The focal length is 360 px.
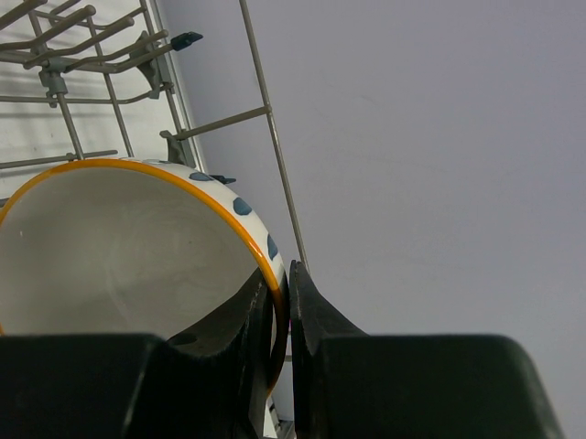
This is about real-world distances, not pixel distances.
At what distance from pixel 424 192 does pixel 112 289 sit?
33.6 cm

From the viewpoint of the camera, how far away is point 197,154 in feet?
1.454

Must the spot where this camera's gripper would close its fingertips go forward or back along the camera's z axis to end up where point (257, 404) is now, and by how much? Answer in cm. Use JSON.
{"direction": "back", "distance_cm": 6.9}

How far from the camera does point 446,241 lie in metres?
0.408

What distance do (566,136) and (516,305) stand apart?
186mm

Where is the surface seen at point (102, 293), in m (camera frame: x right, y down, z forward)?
(-0.087, 0.032, 0.161)

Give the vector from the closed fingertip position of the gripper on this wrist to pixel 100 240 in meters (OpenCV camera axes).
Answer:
(-0.078, -0.012, 0.004)

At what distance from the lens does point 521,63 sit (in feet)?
1.126

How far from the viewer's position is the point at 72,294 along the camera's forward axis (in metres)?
0.153

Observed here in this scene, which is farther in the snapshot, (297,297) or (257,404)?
(297,297)

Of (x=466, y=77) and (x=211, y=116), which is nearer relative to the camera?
(x=466, y=77)

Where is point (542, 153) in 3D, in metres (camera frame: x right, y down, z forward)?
(0.247, -0.069, 0.357)

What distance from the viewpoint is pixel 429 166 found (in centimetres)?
39.3

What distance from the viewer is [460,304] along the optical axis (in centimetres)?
42.0

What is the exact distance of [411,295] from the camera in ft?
1.430

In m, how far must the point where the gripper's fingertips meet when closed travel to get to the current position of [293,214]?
0.124

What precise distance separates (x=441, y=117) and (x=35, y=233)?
0.369m

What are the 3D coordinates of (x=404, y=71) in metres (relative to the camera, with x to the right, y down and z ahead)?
(0.115, -0.158, 0.378)

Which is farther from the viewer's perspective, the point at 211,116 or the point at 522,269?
the point at 211,116

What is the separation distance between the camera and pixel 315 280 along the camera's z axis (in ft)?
1.543

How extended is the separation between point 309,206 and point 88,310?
0.316 metres

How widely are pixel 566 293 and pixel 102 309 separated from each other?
438 mm

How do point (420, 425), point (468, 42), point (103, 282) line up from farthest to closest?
point (468, 42), point (103, 282), point (420, 425)

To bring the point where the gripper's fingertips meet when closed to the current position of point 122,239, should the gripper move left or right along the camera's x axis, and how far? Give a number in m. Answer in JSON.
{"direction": "left", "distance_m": 0.070}

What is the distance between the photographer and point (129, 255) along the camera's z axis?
161 millimetres

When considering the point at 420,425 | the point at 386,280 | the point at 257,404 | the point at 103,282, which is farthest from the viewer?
the point at 386,280

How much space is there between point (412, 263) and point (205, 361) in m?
0.412
